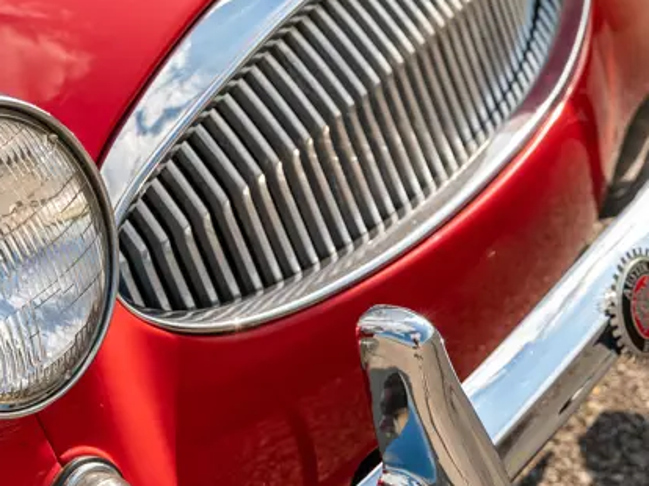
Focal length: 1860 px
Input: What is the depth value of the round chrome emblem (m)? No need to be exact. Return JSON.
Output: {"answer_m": 1.4}
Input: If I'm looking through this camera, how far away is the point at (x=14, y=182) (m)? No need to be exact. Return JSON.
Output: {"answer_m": 1.1}
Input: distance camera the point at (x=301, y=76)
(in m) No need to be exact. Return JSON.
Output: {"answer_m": 1.4}
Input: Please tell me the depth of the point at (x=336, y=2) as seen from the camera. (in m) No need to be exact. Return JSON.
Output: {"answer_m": 1.4}
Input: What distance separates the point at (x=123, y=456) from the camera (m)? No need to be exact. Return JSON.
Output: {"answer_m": 1.3}
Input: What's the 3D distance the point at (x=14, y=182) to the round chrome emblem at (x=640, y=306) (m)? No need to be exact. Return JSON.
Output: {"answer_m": 0.5}
